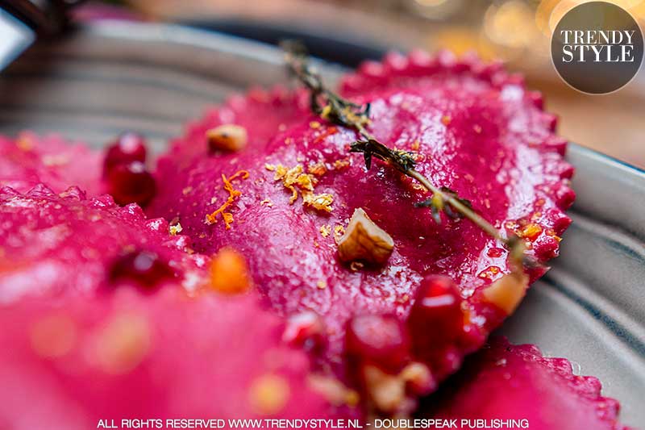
The overall length of the pomegranate seed at x=435, y=316 works out to 1.1 cm.
For the beetroot ravioli at x=376, y=217, the width is 6.1 cm.
Width-wise, the pomegranate seed at x=435, y=316 comes in at 0.7 cm.
